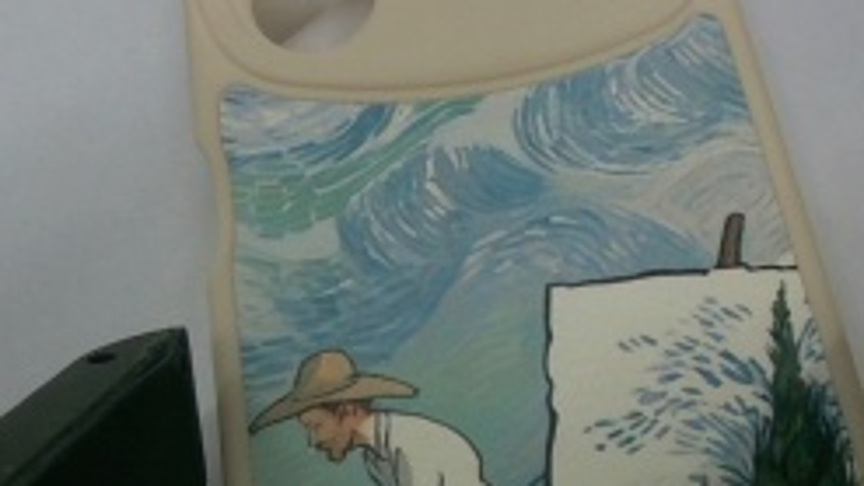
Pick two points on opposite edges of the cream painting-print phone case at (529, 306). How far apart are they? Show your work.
Real size ~ 8.0 cm
Edges: (217, 332), (824, 283)
Apparent size = sqrt((824 - 217)**2 + (332 - 283)**2) = 609 px
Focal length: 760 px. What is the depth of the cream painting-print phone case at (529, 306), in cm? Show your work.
Depth = focal length * real size / apparent size = 760 * 8.0 / 609 = 10.0 cm
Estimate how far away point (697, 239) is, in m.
0.10
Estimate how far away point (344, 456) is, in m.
0.09
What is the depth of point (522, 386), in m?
0.10
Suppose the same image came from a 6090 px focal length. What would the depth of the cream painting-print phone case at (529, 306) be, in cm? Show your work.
Depth = focal length * real size / apparent size = 6090 * 8.0 / 609 = 80.0 cm
